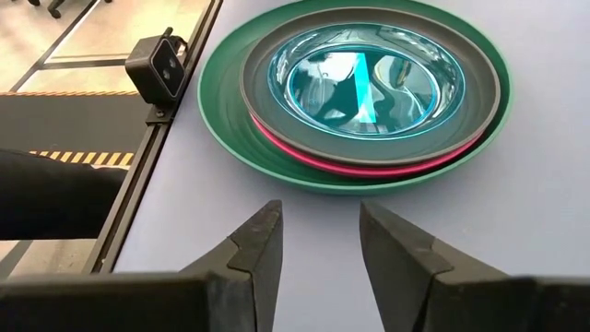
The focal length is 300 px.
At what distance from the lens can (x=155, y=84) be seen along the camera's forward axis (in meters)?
0.27

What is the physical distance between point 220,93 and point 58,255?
1168mm

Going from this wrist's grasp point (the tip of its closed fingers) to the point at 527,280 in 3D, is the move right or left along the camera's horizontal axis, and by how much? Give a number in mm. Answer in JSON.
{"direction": "right", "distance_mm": 21}

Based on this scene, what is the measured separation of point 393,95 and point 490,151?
0.285 ft

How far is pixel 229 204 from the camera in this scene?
0.745 feet

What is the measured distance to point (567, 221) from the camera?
7.52 inches

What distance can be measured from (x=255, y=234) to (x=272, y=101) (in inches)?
6.98

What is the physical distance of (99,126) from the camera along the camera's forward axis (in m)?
1.42

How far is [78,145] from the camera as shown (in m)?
1.36

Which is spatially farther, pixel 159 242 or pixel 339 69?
pixel 339 69

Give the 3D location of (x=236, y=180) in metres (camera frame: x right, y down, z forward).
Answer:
(-0.047, 0.011, 0.240)

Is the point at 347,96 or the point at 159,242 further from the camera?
the point at 347,96

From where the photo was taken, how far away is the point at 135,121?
141.3 cm

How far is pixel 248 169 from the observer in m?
0.24

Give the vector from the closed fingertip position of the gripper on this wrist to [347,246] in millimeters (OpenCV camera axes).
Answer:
(24, 35, 88)

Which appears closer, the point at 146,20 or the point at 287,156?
the point at 287,156

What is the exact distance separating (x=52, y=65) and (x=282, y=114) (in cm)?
224.0

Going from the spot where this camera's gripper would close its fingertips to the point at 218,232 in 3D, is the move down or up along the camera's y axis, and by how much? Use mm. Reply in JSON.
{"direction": "down", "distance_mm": 29}

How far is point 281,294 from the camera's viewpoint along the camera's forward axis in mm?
184

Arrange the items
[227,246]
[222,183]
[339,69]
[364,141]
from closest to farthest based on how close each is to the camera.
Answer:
1. [227,246]
2. [364,141]
3. [222,183]
4. [339,69]

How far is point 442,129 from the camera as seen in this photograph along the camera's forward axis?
21.2 centimetres

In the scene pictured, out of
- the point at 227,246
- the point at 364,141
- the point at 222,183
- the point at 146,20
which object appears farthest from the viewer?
the point at 146,20

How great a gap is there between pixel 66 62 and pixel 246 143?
7.164 ft

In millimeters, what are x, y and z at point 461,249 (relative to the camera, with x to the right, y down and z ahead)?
(106, 53, 188)

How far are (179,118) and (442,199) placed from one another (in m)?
0.24

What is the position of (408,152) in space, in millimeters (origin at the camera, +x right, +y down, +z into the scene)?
(77, -9, 200)

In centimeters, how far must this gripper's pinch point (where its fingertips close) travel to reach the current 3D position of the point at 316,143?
10.6
